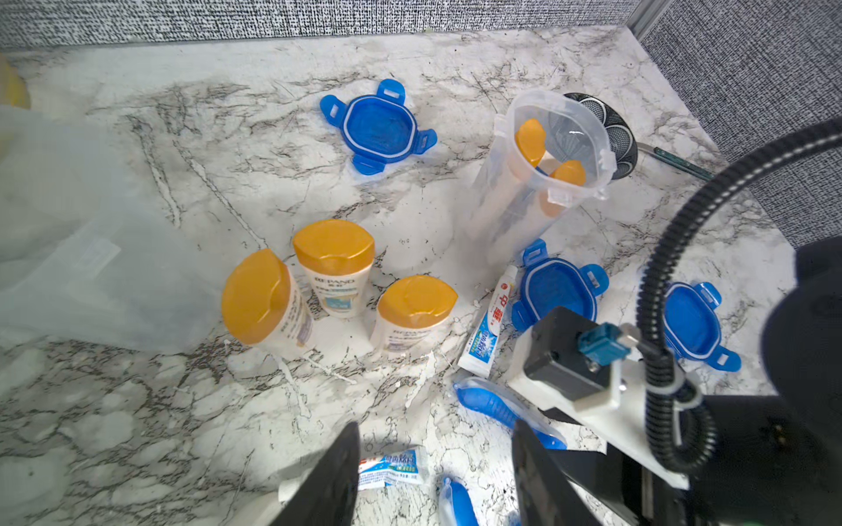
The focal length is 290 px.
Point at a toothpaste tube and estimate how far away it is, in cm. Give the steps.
Location: (480, 349)
Edge pixels: (471, 372), (514, 281)
Size in pixels = √((514 − 471)² + (372 − 281)²) = 101 px
Physical size ≈ 8.9 cm
Distance from the camera = focal length × physical size / size in pixels = 290 × 8.9 / 101 = 25.6 cm
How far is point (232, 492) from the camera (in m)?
0.193
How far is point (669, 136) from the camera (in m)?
0.461
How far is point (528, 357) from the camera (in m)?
0.141
